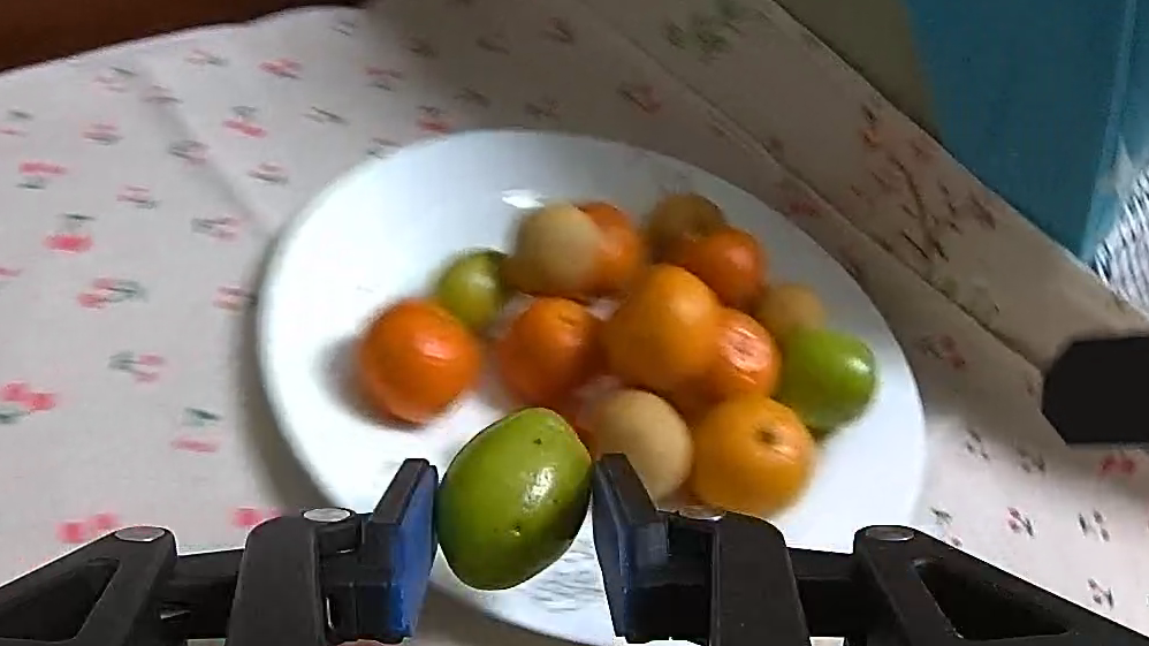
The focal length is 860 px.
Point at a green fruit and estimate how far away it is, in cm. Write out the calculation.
Location: (516, 501)
Edge pixels: (469, 441), (556, 560)
Size in pixels = √((556 - 469)² + (560 - 441)²) = 147 px
Actual size ≈ 2.5 cm
Depth = focal length × actual size / size in pixels = 860 × 2.5 / 147 = 14.6 cm
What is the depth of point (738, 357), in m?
0.232
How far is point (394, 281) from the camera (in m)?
0.258
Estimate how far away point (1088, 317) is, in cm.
24.1
